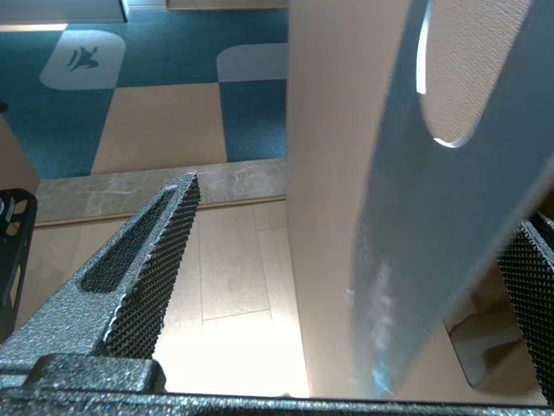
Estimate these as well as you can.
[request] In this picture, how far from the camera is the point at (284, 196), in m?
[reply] 1.43 metres
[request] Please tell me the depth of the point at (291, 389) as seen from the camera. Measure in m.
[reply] 0.96 metres
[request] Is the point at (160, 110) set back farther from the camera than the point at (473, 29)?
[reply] yes
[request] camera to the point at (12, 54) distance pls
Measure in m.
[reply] 2.28 metres
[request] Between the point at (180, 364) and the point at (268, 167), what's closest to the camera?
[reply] the point at (180, 364)
